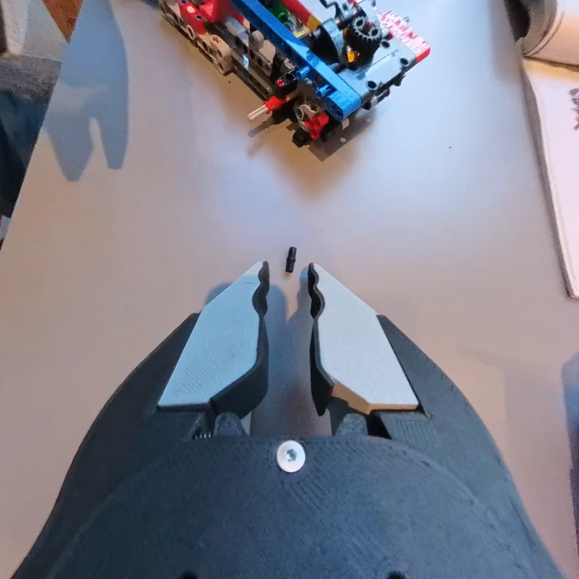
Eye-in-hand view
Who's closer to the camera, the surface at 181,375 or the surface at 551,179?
The surface at 181,375.
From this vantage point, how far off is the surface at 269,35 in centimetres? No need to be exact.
15cm.
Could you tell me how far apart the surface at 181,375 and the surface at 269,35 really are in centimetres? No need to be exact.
19cm.
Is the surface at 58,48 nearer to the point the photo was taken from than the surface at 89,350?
No.
